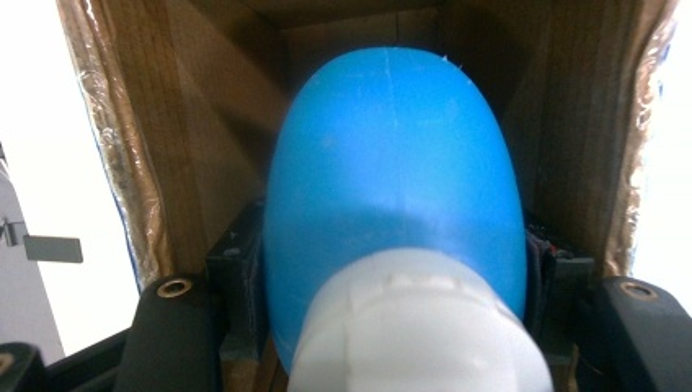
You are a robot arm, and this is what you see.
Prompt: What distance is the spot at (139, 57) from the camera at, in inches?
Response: Somewhere near 3.0 inches.

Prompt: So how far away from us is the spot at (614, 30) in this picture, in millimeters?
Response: It's roughly 64 millimeters from the lens.

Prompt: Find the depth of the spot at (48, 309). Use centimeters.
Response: That's 29.9 centimeters.

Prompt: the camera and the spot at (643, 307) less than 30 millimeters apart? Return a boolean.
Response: false

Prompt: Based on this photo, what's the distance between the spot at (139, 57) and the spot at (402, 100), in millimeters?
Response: Close to 57 millimeters.

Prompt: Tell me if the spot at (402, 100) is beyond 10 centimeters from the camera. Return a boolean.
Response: false

